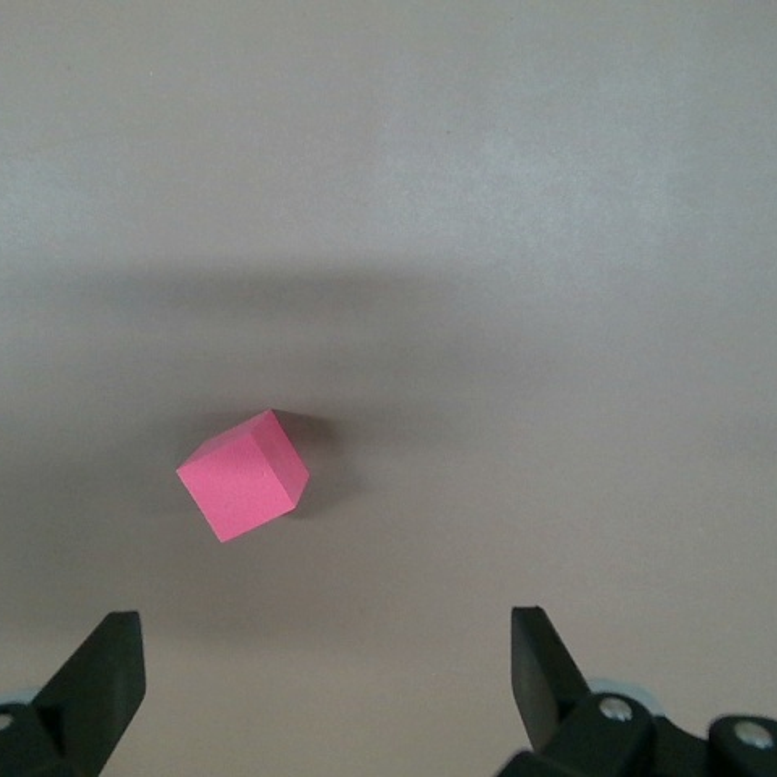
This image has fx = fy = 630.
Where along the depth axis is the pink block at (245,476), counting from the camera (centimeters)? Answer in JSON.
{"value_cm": 41.6}
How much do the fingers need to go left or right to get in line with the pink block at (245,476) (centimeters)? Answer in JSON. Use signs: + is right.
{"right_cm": -6.9}
